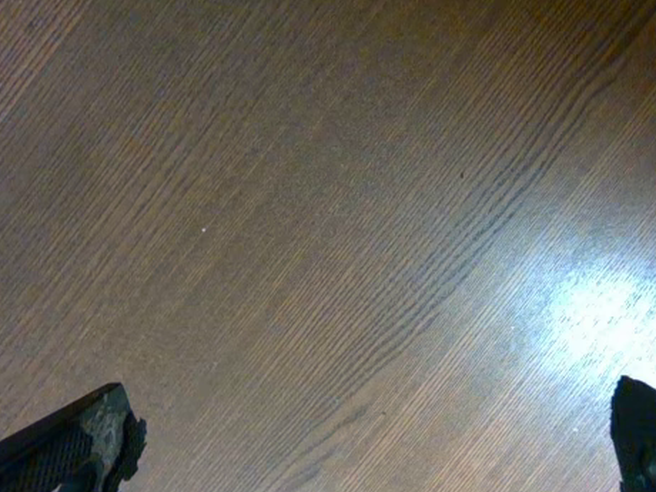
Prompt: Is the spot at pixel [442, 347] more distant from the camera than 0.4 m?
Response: No

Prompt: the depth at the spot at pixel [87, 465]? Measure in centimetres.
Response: 7.9 cm

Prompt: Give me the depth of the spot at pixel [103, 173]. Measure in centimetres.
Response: 27.5 cm

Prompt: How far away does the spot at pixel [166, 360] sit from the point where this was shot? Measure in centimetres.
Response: 28.8 cm

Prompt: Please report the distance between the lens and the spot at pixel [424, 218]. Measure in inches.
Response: 11.3 in

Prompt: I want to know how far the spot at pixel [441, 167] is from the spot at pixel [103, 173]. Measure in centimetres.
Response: 20.2 cm

